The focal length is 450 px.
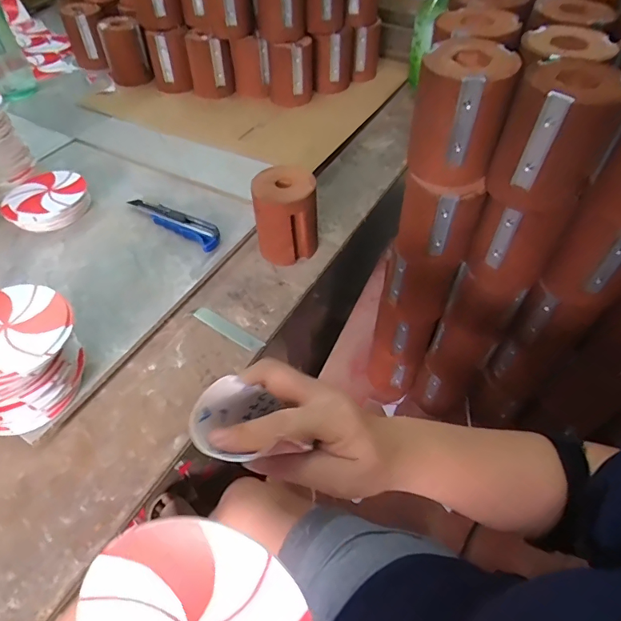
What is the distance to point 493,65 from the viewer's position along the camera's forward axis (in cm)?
36.6

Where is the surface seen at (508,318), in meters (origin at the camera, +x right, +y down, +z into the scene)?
(0.229, 0.009, 0.514)

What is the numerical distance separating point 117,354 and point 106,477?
126 millimetres

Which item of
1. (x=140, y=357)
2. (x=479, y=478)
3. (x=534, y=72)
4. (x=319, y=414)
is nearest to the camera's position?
(x=319, y=414)

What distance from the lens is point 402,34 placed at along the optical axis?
918 mm

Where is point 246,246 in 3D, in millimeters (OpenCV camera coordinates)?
(-86, -85, 594)

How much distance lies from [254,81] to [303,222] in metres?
0.45

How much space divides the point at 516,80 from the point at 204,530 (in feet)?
1.25

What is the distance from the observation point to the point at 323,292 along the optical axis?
1384 millimetres

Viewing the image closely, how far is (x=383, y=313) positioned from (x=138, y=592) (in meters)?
0.45

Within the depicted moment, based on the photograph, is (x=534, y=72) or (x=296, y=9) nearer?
(x=534, y=72)

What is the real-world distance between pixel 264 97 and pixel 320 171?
0.26 m

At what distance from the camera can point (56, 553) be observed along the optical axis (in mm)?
373

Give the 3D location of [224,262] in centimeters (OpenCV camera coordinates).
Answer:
(-11.1, -6.2, 57.7)

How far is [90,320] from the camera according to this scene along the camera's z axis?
0.50 metres

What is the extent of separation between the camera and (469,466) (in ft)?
0.97

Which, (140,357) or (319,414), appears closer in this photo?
(319,414)

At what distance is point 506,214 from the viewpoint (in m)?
0.41

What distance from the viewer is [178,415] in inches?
17.85

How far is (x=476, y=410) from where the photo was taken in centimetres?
67.6

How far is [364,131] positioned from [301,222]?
1.106 ft

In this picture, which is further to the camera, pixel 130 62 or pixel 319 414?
pixel 130 62

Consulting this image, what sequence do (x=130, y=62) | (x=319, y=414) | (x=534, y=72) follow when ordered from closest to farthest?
(x=319, y=414), (x=534, y=72), (x=130, y=62)
